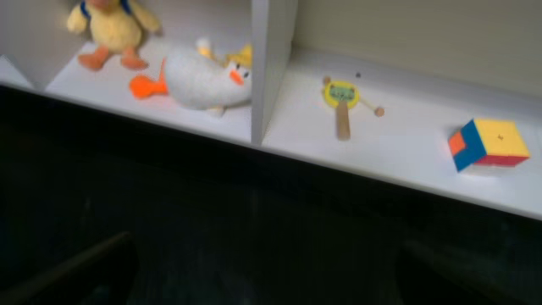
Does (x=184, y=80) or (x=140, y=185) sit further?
(x=140, y=185)

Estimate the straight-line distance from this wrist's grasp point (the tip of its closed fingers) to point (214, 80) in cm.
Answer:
26.3

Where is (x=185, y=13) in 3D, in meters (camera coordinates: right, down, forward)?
(-0.122, -0.206, 0.403)

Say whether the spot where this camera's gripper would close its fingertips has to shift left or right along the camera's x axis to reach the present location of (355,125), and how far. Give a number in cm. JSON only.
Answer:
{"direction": "right", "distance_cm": 11.6}

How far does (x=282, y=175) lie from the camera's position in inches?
16.97

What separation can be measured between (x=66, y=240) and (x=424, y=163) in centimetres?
48.3

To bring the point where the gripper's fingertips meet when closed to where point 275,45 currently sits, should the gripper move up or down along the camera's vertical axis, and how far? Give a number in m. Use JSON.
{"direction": "up", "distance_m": 0.141}

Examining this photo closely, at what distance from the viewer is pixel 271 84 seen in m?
0.31

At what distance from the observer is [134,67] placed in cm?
39.5

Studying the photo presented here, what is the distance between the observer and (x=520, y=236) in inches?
15.94

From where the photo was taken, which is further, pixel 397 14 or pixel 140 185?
pixel 140 185

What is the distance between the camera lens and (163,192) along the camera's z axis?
0.41 m

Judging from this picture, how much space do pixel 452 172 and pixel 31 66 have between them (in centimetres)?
55.6

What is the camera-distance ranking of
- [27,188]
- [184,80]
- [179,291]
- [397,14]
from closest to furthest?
1. [184,80]
2. [179,291]
3. [397,14]
4. [27,188]

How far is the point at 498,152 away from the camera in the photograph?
30.8cm

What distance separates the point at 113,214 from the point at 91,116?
7.34 inches

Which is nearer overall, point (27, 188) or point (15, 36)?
point (15, 36)

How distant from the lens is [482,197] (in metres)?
0.33

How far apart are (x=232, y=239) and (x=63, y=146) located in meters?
0.31

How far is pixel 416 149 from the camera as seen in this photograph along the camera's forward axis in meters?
0.36

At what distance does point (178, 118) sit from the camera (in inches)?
14.32

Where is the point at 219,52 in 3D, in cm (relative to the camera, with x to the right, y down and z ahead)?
(-7.6, -15.8, 42.5)

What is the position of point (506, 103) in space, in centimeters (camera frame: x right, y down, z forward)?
(35.7, -7.8, 41.6)

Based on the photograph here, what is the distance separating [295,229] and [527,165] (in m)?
0.32

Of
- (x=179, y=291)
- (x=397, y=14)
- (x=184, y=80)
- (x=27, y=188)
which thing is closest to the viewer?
(x=184, y=80)

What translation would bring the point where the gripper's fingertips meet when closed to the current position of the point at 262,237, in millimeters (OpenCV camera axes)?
(-10, 84, 286)

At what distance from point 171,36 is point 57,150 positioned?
255mm
